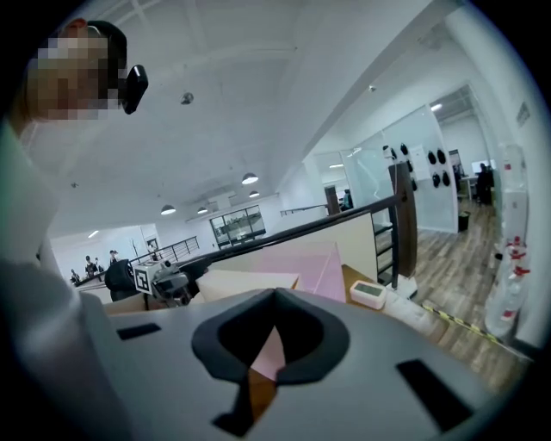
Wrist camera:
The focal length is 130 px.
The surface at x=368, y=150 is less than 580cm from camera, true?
Yep.
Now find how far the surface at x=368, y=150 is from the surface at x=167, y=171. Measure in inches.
Just about 230.1in.
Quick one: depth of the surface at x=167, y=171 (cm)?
It's about 323.5cm away.
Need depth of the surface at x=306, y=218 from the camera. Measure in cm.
The depth is 227.4cm.
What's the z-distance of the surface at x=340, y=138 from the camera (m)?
I'd estimate 3.114m.
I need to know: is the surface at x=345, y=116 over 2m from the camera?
Yep.
